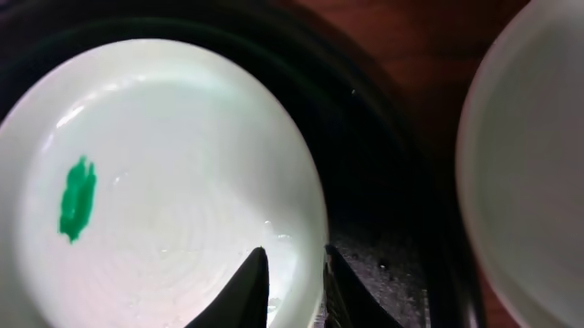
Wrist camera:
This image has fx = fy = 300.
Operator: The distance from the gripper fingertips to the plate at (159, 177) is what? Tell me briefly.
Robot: 8.9 cm, roughly.
